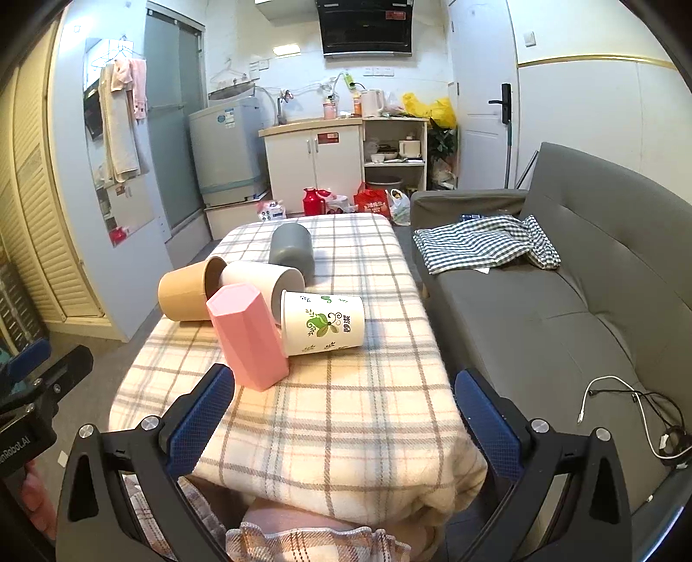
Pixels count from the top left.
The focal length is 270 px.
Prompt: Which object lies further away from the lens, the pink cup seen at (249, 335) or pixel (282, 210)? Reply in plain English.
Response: Pixel (282, 210), I'd say.

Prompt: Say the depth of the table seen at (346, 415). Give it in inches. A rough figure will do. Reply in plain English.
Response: 9 in, roughly.

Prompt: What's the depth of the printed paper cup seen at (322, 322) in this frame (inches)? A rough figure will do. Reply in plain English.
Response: About 10 in.

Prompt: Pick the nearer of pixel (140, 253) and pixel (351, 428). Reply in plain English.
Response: Pixel (351, 428) is nearer.

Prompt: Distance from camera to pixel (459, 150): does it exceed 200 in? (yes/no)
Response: no

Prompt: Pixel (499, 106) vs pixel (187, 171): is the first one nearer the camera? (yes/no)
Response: yes

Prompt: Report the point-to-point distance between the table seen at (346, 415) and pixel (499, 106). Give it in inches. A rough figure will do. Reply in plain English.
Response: 67 in or so.

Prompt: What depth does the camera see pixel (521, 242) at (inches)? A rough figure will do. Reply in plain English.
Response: I'd say 31 in.

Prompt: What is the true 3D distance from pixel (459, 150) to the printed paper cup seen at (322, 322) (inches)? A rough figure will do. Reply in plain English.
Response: It's about 85 in.

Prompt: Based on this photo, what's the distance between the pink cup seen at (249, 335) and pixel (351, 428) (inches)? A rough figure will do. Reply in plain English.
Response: Straight line: 5 in.

